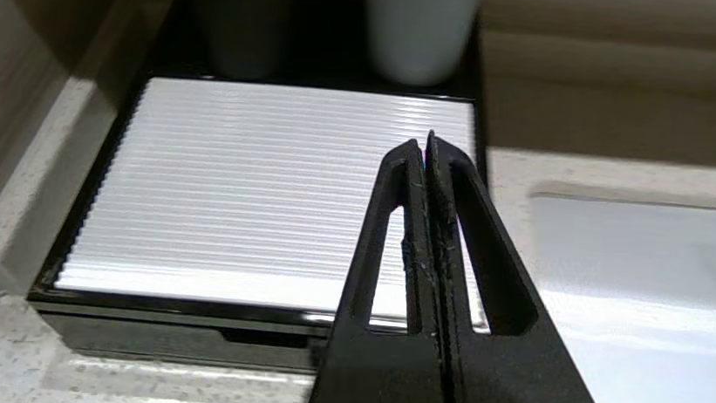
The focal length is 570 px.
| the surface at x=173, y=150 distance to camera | 313mm |
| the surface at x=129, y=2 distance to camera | 436mm |
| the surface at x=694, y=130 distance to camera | 420mm |
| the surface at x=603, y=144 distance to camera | 413mm |
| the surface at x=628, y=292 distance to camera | 470mm |
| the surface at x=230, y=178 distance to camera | 302mm |
